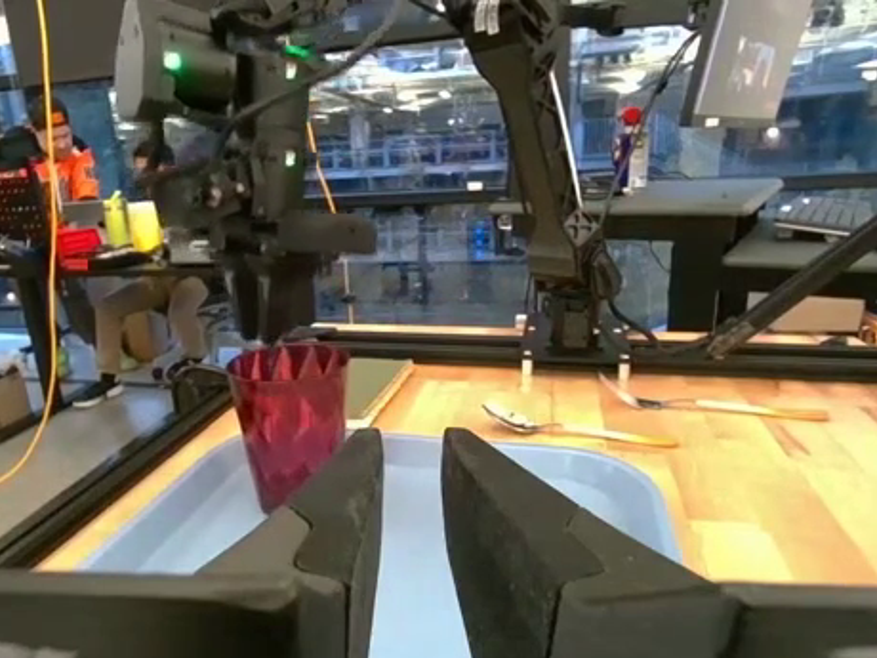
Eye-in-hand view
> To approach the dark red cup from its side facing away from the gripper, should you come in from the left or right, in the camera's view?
Left
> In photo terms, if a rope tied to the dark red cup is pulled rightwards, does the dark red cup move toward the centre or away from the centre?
Toward the centre
